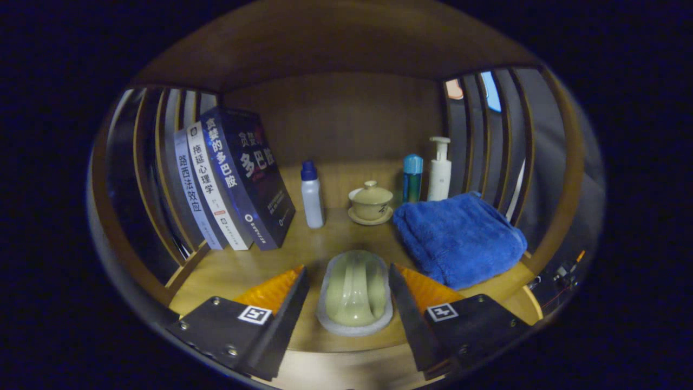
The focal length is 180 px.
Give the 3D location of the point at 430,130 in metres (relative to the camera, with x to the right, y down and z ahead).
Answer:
(0.188, -0.192, 0.356)

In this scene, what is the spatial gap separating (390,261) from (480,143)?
0.996 ft

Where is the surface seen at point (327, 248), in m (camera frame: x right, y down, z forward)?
(-0.036, 0.083, 0.267)

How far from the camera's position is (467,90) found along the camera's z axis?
0.738 feet

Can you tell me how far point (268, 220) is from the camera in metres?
0.257

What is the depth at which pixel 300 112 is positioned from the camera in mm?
316

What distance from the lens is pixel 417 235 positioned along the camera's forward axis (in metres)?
0.219

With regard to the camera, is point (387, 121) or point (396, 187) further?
point (396, 187)

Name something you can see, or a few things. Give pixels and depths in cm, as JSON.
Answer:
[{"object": "folded blue towel", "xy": [457, 239], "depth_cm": 18.5}, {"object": "blue bottle", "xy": [412, 177], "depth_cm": 30.3}, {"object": "white pump bottle", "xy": [439, 171], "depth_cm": 31.3}, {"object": "wooden countertop", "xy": [254, 265], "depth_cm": 22.3}, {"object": "blue cap", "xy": [309, 171], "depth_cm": 28.8}, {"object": "saucer", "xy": [368, 222], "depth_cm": 31.0}]

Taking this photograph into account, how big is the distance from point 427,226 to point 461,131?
0.923ft

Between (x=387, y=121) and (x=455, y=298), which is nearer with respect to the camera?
(x=455, y=298)

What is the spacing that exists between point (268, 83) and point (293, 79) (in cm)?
5.9

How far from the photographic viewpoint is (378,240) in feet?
0.916

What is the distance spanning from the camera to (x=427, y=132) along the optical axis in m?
0.358

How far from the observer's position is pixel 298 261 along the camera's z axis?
0.781 feet

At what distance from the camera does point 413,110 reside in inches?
13.13

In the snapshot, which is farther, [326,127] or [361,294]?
[326,127]

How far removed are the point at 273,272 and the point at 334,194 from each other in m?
0.237
